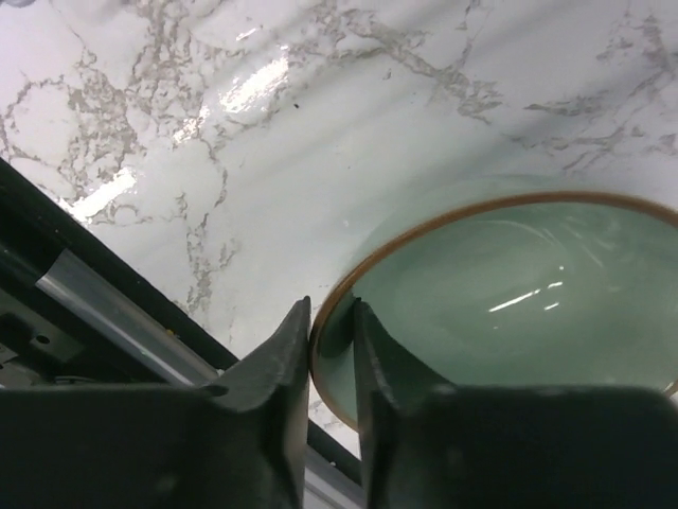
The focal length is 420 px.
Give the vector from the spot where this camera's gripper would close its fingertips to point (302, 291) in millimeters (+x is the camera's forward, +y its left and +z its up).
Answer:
(45, 14, 4)

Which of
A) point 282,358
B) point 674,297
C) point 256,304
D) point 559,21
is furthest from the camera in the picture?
point 256,304

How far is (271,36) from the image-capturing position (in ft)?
0.42

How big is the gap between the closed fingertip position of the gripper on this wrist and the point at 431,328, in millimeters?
60

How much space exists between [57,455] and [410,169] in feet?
0.46

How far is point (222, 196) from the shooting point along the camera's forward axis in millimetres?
165

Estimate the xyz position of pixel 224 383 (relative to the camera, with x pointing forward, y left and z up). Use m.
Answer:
(0.081, 0.022, -0.025)

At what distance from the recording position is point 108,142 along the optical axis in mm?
152

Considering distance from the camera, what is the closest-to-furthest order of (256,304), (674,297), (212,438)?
(212,438), (674,297), (256,304)

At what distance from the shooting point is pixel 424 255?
17.3 centimetres

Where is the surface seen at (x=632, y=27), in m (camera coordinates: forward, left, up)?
(0.125, -0.090, 0.069)

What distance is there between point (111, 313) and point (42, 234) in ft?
0.16

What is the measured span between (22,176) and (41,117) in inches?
1.23

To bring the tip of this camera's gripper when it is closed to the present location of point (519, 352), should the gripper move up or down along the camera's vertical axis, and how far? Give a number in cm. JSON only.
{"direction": "down", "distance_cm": 2.3}

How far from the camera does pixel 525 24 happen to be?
0.12m

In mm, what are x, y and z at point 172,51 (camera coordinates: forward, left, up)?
(132, 53, 66)

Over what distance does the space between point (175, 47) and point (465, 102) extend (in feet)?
0.32

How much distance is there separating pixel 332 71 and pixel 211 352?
16.6 cm

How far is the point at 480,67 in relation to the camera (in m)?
0.13

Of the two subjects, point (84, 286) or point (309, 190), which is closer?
point (309, 190)

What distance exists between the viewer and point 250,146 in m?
0.15

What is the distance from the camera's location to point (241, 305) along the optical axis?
0.20 m

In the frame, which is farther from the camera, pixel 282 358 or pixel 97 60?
pixel 97 60

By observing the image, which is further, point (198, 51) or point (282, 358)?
point (198, 51)

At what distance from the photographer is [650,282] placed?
15.2 cm

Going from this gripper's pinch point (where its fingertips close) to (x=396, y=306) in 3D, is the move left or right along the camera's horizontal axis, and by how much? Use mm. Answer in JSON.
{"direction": "right", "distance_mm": 28}

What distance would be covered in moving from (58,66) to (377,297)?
13.9 centimetres
